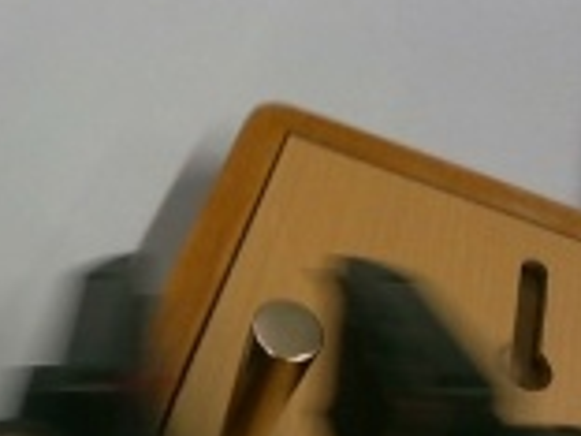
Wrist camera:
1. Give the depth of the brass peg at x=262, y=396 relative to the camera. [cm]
8.5 cm
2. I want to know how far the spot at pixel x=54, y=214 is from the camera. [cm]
15.8 cm
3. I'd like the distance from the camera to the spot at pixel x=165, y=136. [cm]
18.3 cm
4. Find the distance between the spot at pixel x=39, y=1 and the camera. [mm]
192 mm
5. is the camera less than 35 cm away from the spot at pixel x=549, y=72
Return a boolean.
true
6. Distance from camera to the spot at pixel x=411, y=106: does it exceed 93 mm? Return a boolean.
true
